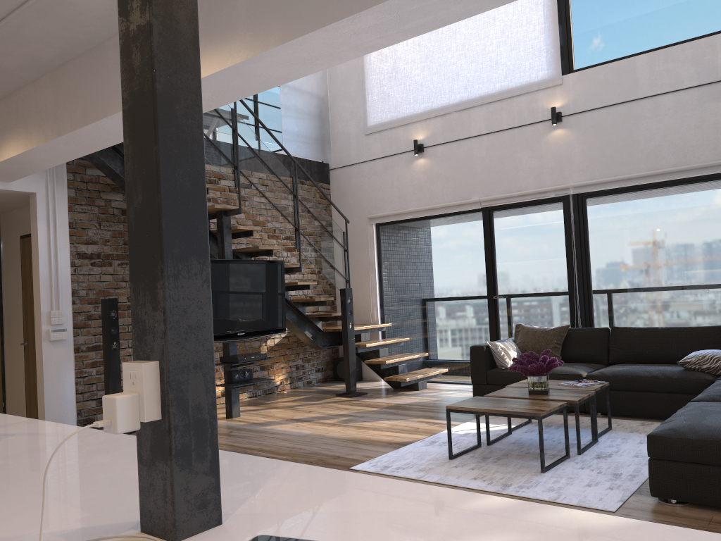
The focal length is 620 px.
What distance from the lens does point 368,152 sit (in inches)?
321

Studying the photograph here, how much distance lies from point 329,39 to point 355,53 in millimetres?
214

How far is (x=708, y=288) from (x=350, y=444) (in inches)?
146

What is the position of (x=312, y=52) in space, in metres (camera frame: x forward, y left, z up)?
(2.86, 0.22, 1.04)

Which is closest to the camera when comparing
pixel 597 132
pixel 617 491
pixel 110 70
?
pixel 617 491

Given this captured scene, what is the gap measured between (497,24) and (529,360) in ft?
14.3

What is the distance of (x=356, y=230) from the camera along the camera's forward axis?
8286mm

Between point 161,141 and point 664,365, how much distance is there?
17.0 feet

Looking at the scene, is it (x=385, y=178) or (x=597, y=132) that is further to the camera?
(x=385, y=178)

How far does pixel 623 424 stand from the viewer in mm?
4806

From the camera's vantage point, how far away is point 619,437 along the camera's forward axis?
4395 millimetres

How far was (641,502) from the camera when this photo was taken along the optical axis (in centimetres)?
309

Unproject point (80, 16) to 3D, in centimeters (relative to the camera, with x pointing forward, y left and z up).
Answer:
(333, 149, 140)

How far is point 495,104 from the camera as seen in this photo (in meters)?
7.03

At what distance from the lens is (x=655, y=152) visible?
19.7ft

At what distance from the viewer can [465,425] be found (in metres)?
5.07

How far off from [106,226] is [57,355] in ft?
4.20

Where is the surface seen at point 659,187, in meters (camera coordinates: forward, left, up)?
(6.05, -2.90, 0.89)

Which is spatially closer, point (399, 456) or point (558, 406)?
point (558, 406)

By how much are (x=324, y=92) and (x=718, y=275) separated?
17.4ft

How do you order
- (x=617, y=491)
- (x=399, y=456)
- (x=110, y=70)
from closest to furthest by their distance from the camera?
(x=617, y=491) < (x=110, y=70) < (x=399, y=456)

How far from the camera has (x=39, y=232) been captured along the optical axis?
17.9ft

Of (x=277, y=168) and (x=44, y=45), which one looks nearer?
(x=44, y=45)
